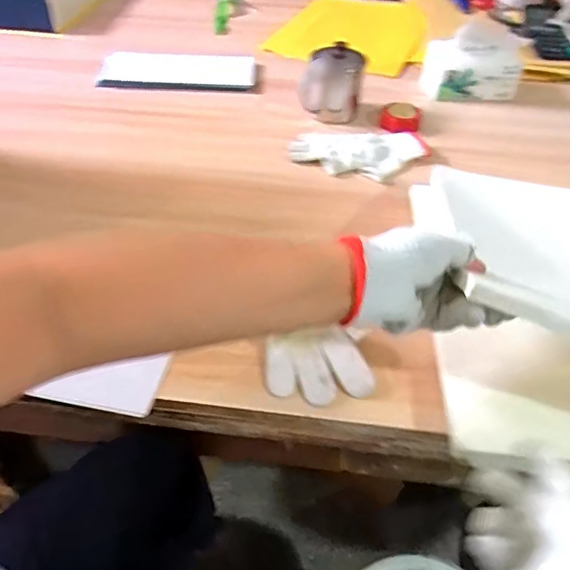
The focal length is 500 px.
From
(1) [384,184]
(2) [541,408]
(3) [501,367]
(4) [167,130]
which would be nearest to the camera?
(2) [541,408]

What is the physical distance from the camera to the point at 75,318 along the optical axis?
0.925 ft

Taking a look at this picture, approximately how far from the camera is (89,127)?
0.790 metres

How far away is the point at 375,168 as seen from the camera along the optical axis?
723 millimetres

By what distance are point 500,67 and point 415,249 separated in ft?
2.272

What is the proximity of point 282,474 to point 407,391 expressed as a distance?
34.13 inches

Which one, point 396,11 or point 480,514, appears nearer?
point 480,514

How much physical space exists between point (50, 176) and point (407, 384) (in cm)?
55.2

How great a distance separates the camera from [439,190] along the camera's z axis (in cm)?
64.0

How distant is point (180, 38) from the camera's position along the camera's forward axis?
3.506 feet

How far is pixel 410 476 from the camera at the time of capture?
62.3 centimetres

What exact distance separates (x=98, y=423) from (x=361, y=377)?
360mm

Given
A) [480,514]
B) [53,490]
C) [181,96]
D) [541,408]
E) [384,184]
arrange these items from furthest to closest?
[181,96]
[384,184]
[53,490]
[541,408]
[480,514]

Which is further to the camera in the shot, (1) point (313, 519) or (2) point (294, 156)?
(1) point (313, 519)

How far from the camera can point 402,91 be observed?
90.1 centimetres

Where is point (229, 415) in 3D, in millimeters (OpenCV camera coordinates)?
(-51, 120, 459)

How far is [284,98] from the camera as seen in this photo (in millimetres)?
885

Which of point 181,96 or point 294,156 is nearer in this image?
point 294,156

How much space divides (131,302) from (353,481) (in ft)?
3.311

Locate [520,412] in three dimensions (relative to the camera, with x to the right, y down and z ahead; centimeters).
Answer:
(19.7, 10.6, 42.0)

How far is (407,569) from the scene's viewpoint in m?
0.685

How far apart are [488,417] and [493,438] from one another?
0.068 feet

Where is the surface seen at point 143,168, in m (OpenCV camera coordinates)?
(-0.202, -0.166, 0.717)
